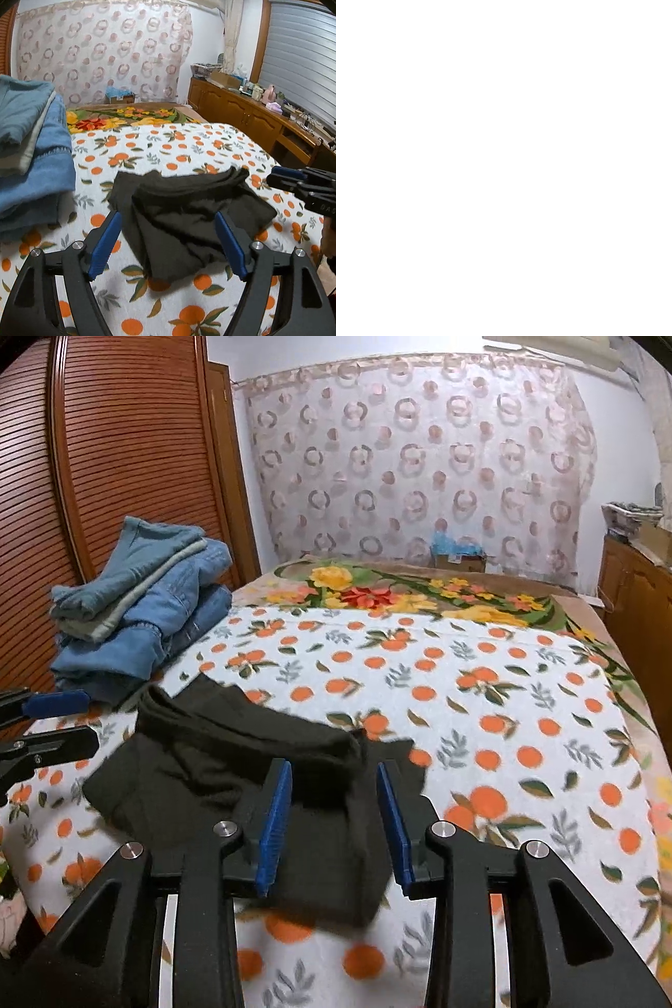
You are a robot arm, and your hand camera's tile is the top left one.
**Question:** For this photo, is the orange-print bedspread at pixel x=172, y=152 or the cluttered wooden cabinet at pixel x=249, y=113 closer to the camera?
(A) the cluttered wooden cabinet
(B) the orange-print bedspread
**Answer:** B

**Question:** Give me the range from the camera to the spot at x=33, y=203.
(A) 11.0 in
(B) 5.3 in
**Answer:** B

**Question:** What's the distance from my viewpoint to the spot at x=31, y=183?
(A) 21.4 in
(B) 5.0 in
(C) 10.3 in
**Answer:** B

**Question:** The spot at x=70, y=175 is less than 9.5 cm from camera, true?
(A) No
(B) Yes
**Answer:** A

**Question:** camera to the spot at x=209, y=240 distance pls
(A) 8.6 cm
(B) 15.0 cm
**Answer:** B

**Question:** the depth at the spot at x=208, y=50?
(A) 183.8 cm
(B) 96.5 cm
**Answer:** A

